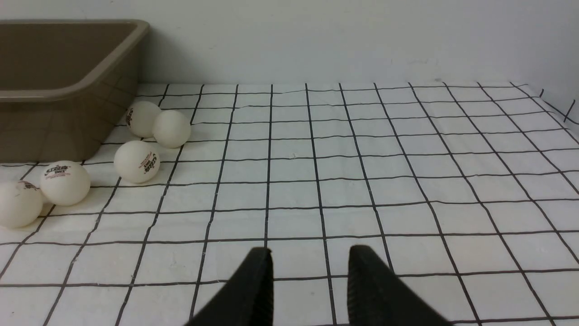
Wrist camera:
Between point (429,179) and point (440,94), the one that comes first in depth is point (429,179).
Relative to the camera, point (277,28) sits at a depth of 53.9 cm.
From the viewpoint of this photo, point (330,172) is 41.0 cm away.
